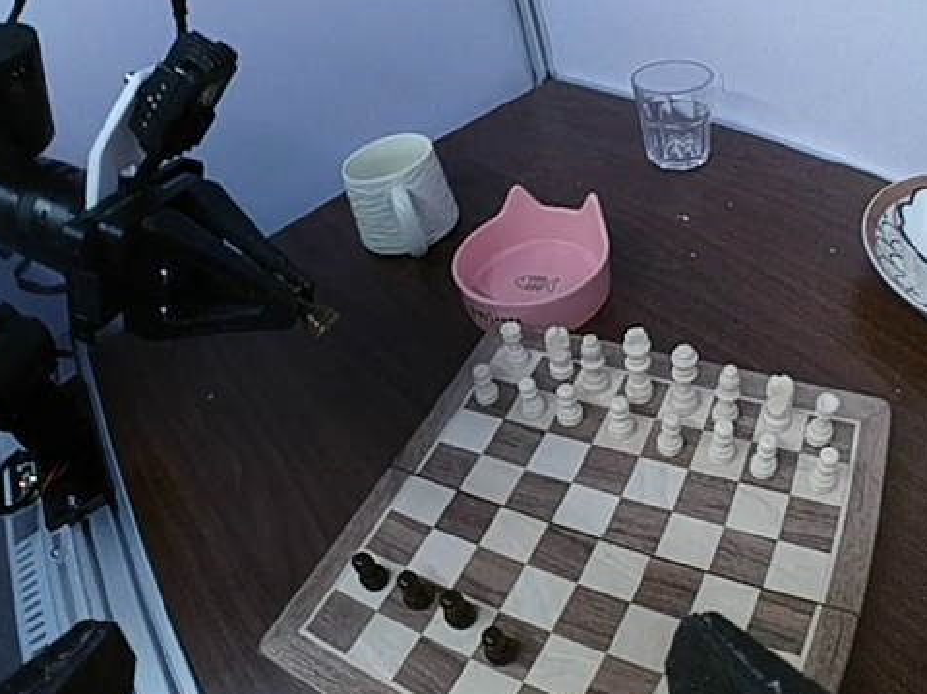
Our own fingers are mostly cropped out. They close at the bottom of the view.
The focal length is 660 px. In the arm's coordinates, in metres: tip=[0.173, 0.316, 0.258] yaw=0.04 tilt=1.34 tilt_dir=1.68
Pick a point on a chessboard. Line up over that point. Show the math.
Chessboard: at (585, 538)
Going straight down, the gripper lands: below the image
Error right in the image ~ 0.036 m
Error up in the image ~ 0.150 m
Image right, in the arm's axes = (cos(yaw), sin(yaw)) = (cos(0.04), sin(0.04)) = (0.999, 0.040)
Image up, in the arm's axes = (-sin(yaw), cos(yaw)) = (-0.040, 0.999)
Move = error right * image right + error up * image up = 0.036 * (0.999, 0.040) + 0.150 * (-0.040, 0.999) = (0.030, 0.151) m
New position = tip + move = (0.173, 0.316) + (0.030, 0.151) = (0.203, 0.467) m
Distance to move = sqrt(0.030**2 + 0.151**2) = 0.154 m
Already lined up (within 0.02 m)? 0.154 >= 0.02, so no
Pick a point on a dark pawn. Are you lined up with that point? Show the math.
Dark pawn: at (374, 577)
Going straight down, the gripper lands: below the image
Error right in the image ~ -0.079 m
Error up in the image ~ 0.144 m
Image right, in the arm's axes = (cos(yaw), sin(yaw)) = (cos(0.04), sin(0.04)) = (0.999, 0.040)
Image up, in the arm's axes = (-sin(yaw), cos(yaw)) = (-0.040, 0.999)
Move = error right * image right + error up * image up = -0.079 * (0.999, 0.040) + 0.144 * (-0.040, 0.999) = (-0.085, 0.141) m
New position = tip + move = (0.173, 0.316) + (-0.085, 0.141) = (0.088, 0.457) m
Distance to move = sqrt((-0.085)**2 + 0.141**2) = 0.165 m
Lined up (within 0.02 m)? 0.165 >= 0.02, so no
